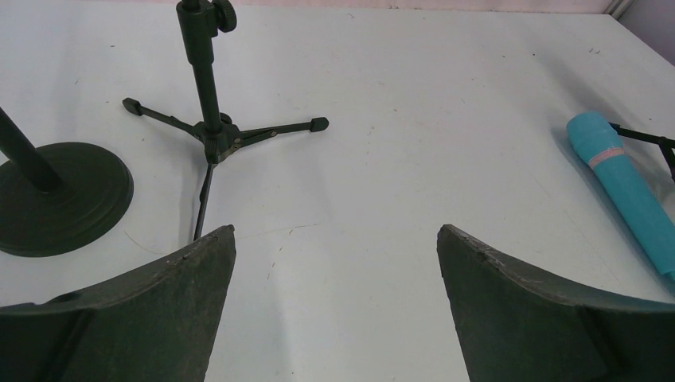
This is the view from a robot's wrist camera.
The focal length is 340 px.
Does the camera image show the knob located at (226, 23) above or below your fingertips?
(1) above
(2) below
(1)

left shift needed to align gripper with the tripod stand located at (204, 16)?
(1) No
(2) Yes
(2)

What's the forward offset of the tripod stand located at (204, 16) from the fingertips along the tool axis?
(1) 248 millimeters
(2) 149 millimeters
(2)

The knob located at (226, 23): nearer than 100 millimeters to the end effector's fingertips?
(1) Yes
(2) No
(2)

